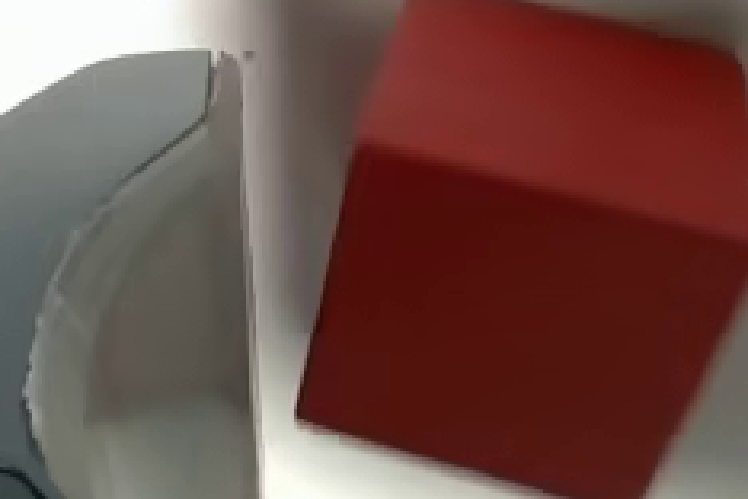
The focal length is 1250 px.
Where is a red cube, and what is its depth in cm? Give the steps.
Location: (545, 251)
Endpoints: (344, 198), (738, 297)
Span in the image = √((738 − 344)² + (297 − 198)²) = 406 px
Physical span ≈ 3.8 cm
Distance = focal length × physical span ÷ span in the image = 1250 × 3.8 ÷ 406 = 11.7 cm
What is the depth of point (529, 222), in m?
0.119
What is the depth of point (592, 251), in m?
0.119
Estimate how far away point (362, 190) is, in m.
0.123
